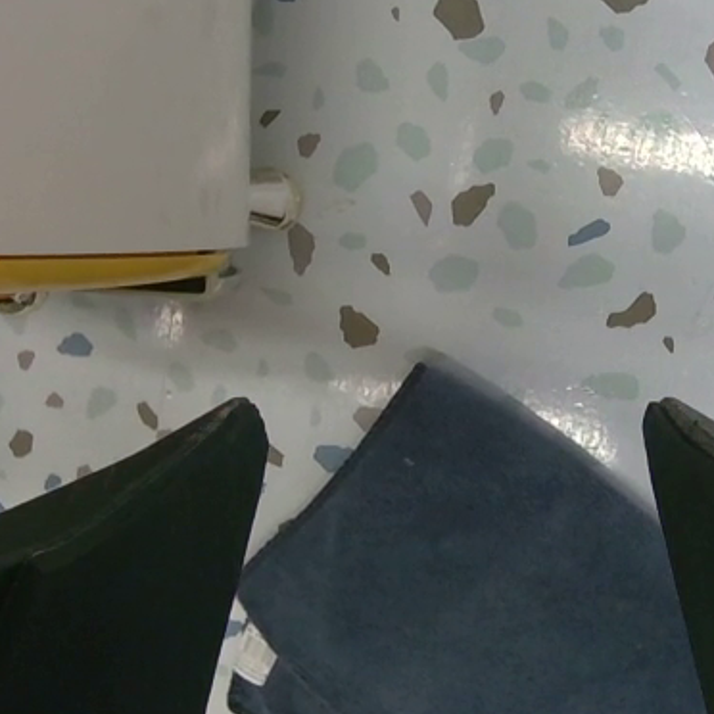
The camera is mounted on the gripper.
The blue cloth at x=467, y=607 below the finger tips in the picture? Yes.
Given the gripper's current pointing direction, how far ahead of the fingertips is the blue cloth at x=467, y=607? 0.023 metres along the approach axis.
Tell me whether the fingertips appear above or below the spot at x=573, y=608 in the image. In the image, the fingertips are above the spot at x=573, y=608.
